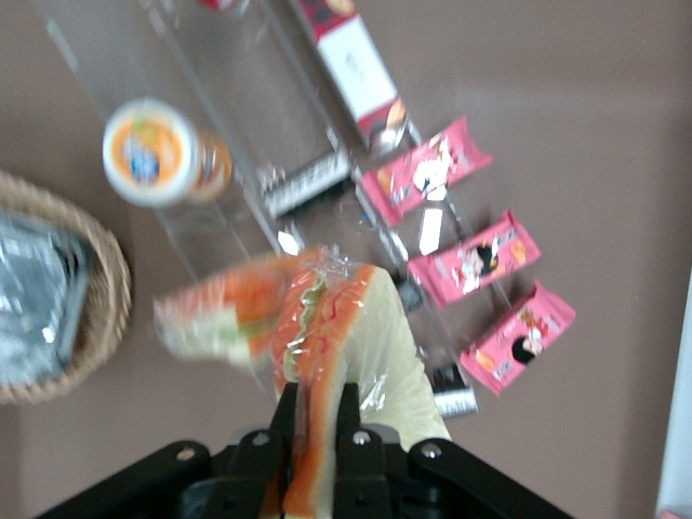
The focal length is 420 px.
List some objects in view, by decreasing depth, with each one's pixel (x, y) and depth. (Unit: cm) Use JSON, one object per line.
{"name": "wicker basket", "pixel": [106, 309], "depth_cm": 48.0}
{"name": "clear plastic tray", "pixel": [248, 72], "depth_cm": 46.0}
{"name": "clear plastic package", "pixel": [45, 269], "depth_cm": 43.8}
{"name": "pink snack packet", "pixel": [537, 320], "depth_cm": 42.2}
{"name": "pink snack packet", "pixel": [504, 248], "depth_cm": 41.5}
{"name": "pink snack packet", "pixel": [426, 171], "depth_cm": 40.7}
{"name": "red and white box", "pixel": [338, 32], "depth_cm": 35.2}
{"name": "jar with white lid", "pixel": [154, 156], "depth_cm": 24.7}
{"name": "clear plastic package", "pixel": [341, 322], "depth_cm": 15.3}

